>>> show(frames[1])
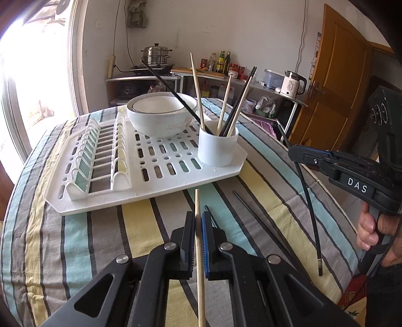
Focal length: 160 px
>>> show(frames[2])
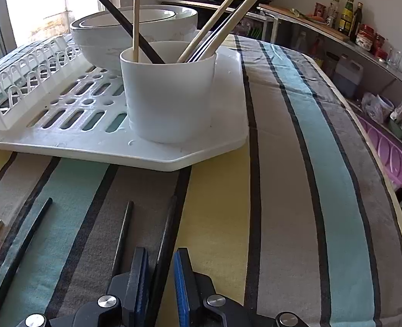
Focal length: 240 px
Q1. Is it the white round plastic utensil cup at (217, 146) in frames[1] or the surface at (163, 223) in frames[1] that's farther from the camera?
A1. the white round plastic utensil cup at (217, 146) in frames[1]

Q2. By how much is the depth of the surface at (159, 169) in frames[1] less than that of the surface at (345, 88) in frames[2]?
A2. 89.2 cm

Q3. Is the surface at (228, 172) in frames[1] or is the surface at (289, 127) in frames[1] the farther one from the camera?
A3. the surface at (289, 127) in frames[1]

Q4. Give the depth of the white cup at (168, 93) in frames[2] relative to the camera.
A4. 14.5 cm

